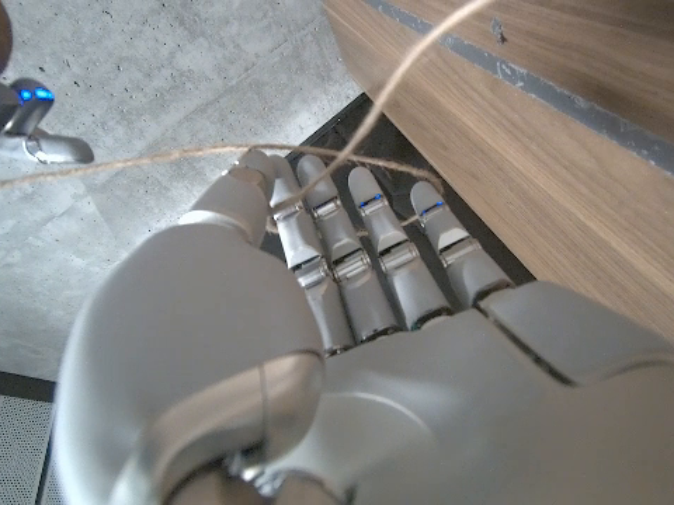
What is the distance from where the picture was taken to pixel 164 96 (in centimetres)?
77.9

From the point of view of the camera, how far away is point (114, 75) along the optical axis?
0.722 m

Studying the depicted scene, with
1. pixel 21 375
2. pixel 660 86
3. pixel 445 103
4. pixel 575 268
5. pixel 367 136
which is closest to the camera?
pixel 660 86

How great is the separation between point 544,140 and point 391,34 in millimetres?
304

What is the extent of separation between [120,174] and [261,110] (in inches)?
16.34

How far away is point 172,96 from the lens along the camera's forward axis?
784mm

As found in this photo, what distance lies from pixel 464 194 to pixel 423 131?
128 mm

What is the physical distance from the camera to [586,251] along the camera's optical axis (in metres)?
0.298

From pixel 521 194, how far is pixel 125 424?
40.2 cm

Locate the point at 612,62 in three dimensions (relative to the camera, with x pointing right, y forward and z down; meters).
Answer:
(0.165, 0.186, -0.104)

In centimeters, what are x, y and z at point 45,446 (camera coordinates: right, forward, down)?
(-108.3, 116.8, 66.6)

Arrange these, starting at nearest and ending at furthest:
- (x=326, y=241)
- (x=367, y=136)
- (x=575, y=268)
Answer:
1. (x=326, y=241)
2. (x=575, y=268)
3. (x=367, y=136)

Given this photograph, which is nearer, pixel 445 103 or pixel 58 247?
pixel 445 103

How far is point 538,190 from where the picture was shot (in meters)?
0.319

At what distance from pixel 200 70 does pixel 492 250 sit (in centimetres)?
75.5

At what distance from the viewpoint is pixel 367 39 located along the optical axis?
23.16 inches

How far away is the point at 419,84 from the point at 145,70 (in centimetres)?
64.0

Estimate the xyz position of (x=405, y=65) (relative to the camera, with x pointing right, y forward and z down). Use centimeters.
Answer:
(9.3, 43.0, -23.4)

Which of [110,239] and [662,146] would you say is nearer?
[662,146]

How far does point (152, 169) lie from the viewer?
0.881 metres

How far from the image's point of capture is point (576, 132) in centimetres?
23.7

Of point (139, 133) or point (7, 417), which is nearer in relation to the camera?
point (139, 133)

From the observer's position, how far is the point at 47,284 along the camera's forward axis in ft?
3.275
